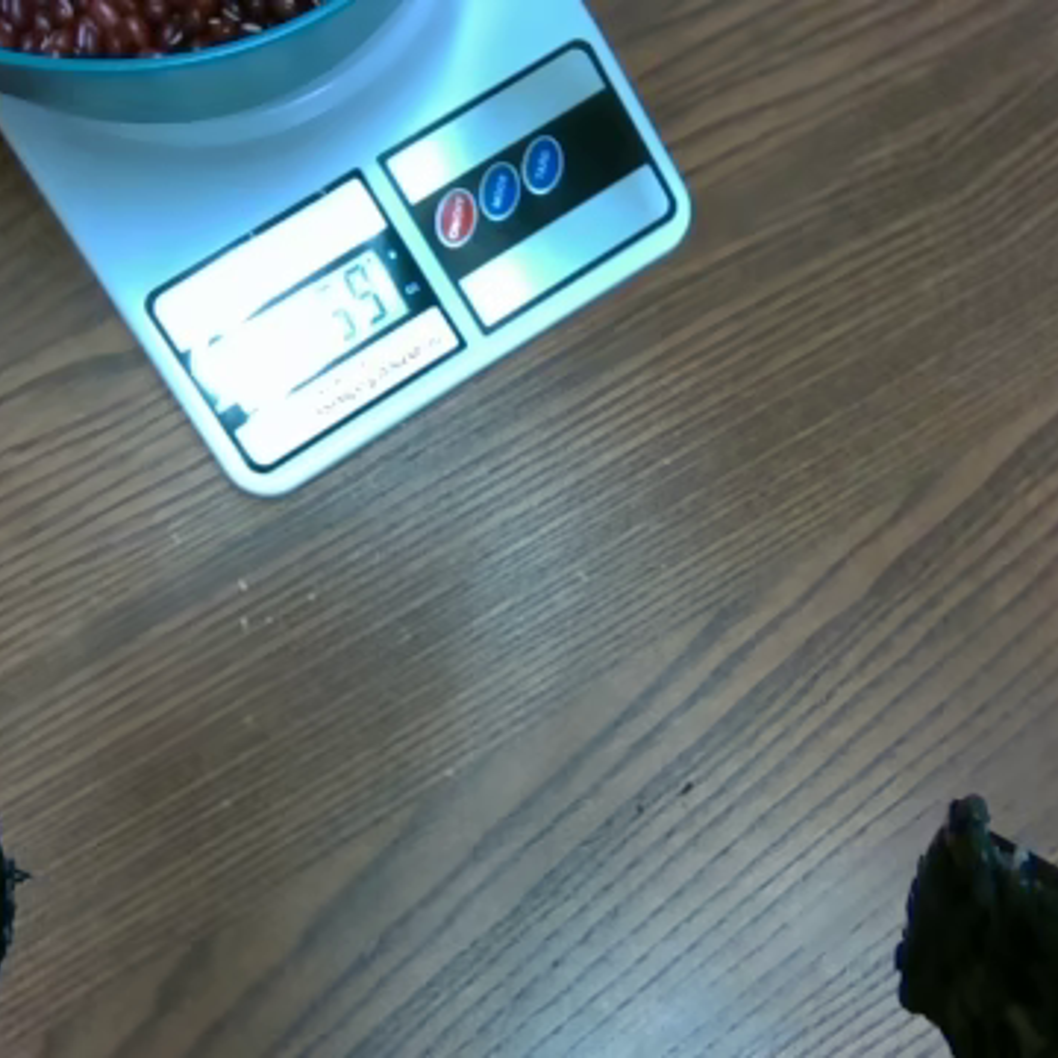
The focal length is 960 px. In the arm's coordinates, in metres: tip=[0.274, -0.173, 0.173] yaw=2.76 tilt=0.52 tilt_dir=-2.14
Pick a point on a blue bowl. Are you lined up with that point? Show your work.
Blue bowl: at (195, 86)
Going straight down, the gripper lands at: (402, 677)
Error right in the image ≈ -0.050 m
Error up in the image ≈ 0.134 m
Image right, in the arm's axes = (cos(yaw), sin(yaw)) = (cos(2.76), sin(2.76)) = (-0.928, 0.372)
Image up, in the arm's axes = (-sin(yaw), cos(yaw)) = (-0.372, -0.928)
Move = error right × image right + error up × image up = -0.050 × (-0.928, 0.372) + 0.134 × (-0.372, -0.928) = (-0.003, -0.143) m
New position = tip + move = (0.274, -0.173) + (-0.003, -0.143) = (0.271, -0.316) m
Distance to move = √((-0.003)² + (-0.143)²) = 0.143 m
Lined up (within 0.02 m)? 0.143 ≥ 0.02, so no
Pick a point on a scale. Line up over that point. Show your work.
Scale: at (339, 239)
Going straight down, the gripper lands at: (402, 677)
Error right in the image ≈ -0.019 m
Error up in the image ≈ 0.120 m
Image right, in the arm's axes = (cos(yaw), sin(yaw)) = (cos(2.76), sin(2.76)) = (-0.928, 0.372)
Image up, in the arm's axes = (-sin(yaw), cos(yaw)) = (-0.372, -0.928)
Move = error right × image right + error up × image up = -0.019 × (-0.928, 0.372) + 0.120 × (-0.372, -0.928) = (-0.027, -0.118) m
New position = tip + move = (0.274, -0.173) + (-0.027, -0.118) = (0.247, -0.291) m
Distance to move = √((-0.027)² + (-0.118)²) = 0.121 m
Already lined up (within 0.02 m)? 0.121 ≥ 0.02, so no
